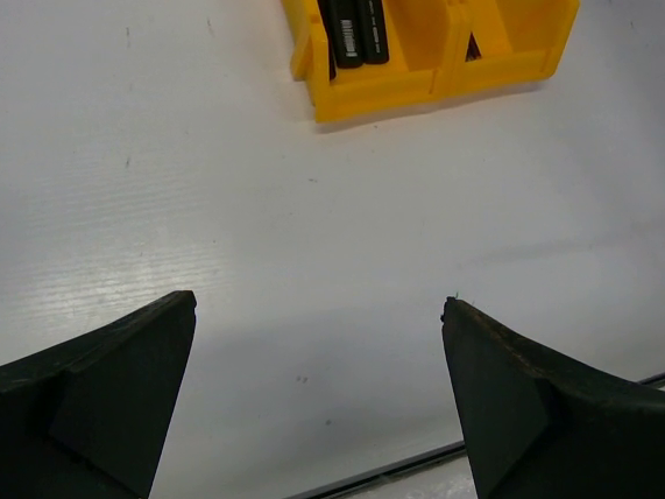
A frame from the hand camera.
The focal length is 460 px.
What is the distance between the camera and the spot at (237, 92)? 37.3 centimetres
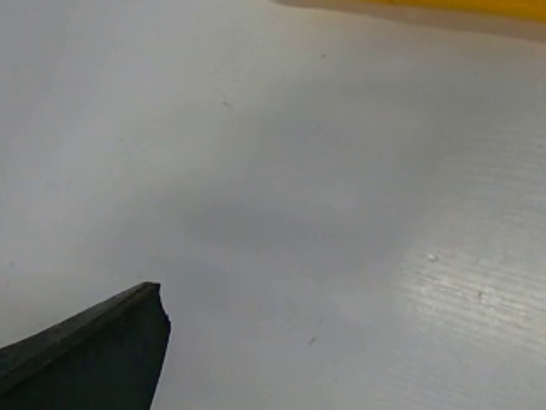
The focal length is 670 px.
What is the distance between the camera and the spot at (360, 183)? 38.6 centimetres
